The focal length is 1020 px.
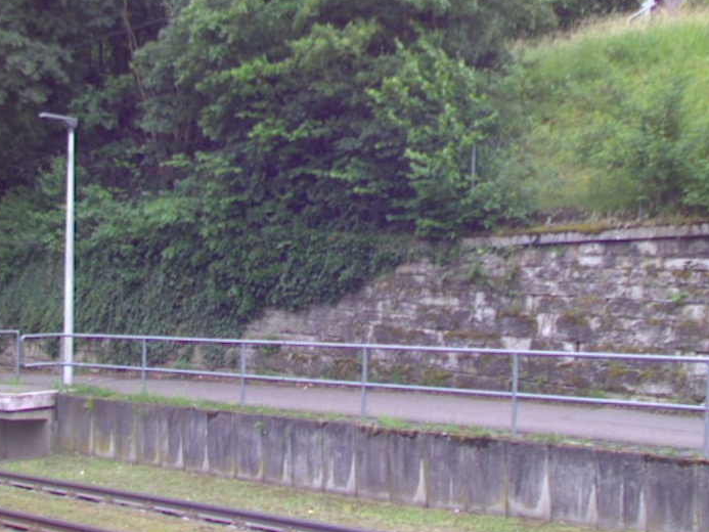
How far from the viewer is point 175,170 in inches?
831

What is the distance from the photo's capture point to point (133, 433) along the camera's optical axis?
14.2m

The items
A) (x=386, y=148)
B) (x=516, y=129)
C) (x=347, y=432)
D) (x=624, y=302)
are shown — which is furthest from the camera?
(x=516, y=129)

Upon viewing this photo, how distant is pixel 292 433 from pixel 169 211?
6.11m

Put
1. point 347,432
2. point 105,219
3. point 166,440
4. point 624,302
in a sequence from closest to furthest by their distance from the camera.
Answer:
point 347,432 < point 624,302 < point 166,440 < point 105,219

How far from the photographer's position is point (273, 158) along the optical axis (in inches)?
652

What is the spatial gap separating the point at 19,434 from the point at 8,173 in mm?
10563

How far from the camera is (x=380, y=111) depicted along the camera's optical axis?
14367 mm

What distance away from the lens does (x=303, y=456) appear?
12197mm

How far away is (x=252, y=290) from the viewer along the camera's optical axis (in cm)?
1672

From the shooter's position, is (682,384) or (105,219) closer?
(682,384)

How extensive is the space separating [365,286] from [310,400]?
2340 mm

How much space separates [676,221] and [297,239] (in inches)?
242

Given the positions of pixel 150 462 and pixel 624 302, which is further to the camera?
pixel 150 462

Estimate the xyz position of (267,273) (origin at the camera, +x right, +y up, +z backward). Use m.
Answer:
(-1.41, -0.13, -16.47)

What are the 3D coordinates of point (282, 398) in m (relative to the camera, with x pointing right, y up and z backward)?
(-1.03, -1.82, -14.37)

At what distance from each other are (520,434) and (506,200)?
4.45m

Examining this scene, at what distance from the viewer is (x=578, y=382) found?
13140 millimetres

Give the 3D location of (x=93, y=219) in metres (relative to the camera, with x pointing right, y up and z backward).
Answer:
(-5.18, 0.89, -19.99)

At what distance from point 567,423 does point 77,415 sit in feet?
24.5

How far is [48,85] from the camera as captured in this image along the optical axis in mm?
22819

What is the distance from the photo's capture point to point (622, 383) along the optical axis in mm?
12706

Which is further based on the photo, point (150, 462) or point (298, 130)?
point (298, 130)
